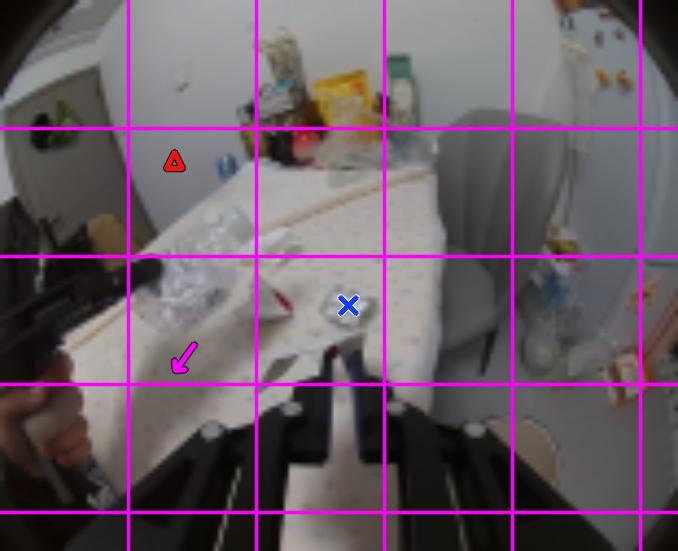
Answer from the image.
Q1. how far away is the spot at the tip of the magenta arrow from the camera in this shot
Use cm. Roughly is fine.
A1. 24cm

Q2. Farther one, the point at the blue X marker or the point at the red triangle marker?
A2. the point at the red triangle marker

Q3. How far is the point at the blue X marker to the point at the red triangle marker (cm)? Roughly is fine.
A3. 159cm

